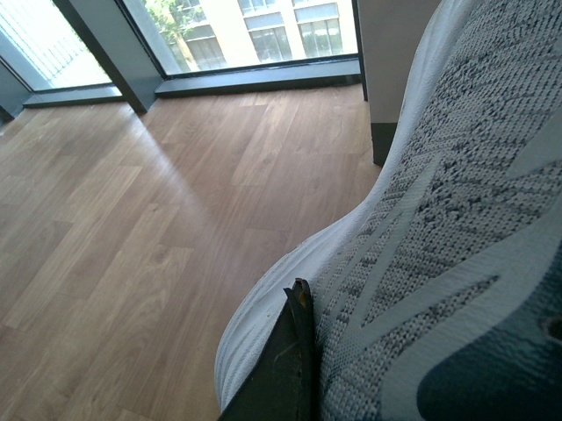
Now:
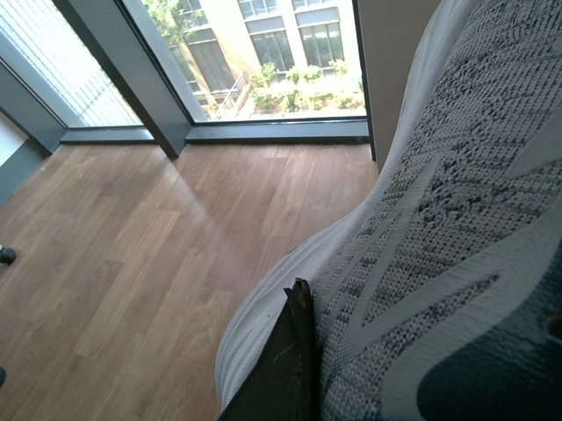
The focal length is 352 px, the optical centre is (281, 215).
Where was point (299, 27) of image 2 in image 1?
[299, 23]
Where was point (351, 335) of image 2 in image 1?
on the gripper
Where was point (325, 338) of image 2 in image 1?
on the gripper
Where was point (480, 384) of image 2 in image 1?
on the gripper
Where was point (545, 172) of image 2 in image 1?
on the gripper
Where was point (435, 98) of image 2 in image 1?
on the gripper
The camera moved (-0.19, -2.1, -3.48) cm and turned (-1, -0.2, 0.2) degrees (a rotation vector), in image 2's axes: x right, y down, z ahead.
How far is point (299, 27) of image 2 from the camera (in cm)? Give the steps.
In image 1: (299, 23)
Lens distortion: small
Corrected for the turn = (299, 23) rotated by (1, 0.2, -0.2) degrees = (300, 15)
Disparity in y = 15 - 27 = -12 px
Pixels from centre = 15 - 215 = -200 px
Depth = (focal length * move down - pixels from centre * move ahead) / disparity = (352 * (-2.1) - (-200) * (-3.48)) / (-12) = (-739.2 - 696) / (-12) = -1435.2 / (-12) = 119.6 cm
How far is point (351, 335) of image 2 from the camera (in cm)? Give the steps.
In image 1: it moves with the camera, so can't triangulate
Depth by eye ≈ 7.1 cm
